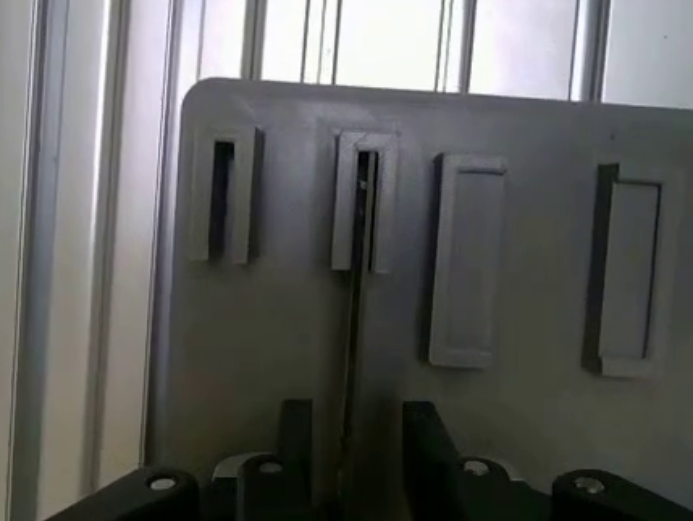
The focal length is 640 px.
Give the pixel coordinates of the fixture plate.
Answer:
[262, 347]

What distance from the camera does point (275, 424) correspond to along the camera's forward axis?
0.608 feet

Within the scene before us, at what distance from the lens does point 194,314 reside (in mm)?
181

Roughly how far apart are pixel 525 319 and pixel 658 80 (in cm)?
8.2

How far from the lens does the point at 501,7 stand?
186mm

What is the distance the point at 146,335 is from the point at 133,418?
1.01 inches

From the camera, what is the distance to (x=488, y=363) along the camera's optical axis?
0.584 feet

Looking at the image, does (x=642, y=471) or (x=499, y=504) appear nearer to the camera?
(x=499, y=504)

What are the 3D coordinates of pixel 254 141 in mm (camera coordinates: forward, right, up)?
(158, -23, 30)

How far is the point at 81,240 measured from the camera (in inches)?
7.33

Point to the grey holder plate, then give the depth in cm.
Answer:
(522, 199), 18.2 cm

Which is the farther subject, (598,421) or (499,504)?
(598,421)

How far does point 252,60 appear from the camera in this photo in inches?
7.27

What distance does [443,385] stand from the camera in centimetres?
18.6

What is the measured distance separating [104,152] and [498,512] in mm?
146

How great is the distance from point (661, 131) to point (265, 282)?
0.396ft

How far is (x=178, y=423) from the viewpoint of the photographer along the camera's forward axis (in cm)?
18.4

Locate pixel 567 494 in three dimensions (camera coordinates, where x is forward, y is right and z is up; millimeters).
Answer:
(106, 35, -37)
